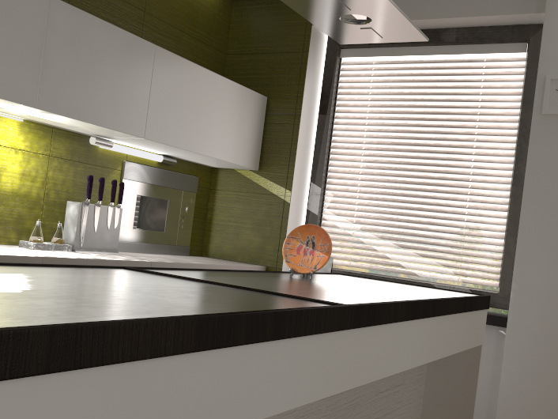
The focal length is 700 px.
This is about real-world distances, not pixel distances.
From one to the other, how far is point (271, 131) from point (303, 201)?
17.9 inches

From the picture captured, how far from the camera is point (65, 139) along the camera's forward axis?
10.4ft

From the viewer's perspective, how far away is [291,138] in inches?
159

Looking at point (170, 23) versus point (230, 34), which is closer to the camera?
point (170, 23)

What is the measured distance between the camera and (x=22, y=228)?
300 centimetres

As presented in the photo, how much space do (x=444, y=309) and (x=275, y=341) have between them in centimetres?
112

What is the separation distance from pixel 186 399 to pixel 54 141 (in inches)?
92.8

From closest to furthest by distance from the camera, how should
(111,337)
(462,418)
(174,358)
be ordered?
1. (111,337)
2. (174,358)
3. (462,418)

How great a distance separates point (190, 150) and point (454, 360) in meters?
1.59

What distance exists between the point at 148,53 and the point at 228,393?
230 centimetres

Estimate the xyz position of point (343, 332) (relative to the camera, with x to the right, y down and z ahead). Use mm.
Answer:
(140, 269, 1537)

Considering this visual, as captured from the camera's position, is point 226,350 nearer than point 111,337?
No

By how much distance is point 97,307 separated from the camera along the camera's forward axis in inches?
39.7

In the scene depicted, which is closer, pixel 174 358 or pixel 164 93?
pixel 174 358

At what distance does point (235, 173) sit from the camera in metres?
4.19

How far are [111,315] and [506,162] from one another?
10.1ft

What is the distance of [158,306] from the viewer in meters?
1.12

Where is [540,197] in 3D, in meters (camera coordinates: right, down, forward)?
(1.19, -0.05, 3.28)

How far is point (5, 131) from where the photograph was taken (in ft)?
9.46

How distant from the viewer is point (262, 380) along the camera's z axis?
123 centimetres

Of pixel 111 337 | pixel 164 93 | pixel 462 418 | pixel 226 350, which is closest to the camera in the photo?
pixel 111 337

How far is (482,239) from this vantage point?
3695 millimetres

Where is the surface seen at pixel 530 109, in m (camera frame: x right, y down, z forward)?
(1.25, -0.50, 3.60)
